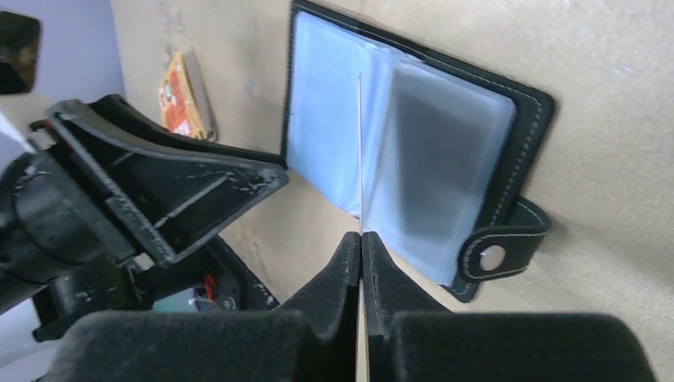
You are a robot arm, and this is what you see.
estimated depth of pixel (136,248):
23.4 centimetres.
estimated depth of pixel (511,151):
15.0 centimetres.
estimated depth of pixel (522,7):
13.9 centimetres.
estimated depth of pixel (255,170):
24.5 centimetres.
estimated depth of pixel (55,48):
54.8 centimetres.
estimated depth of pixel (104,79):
60.2 centimetres.
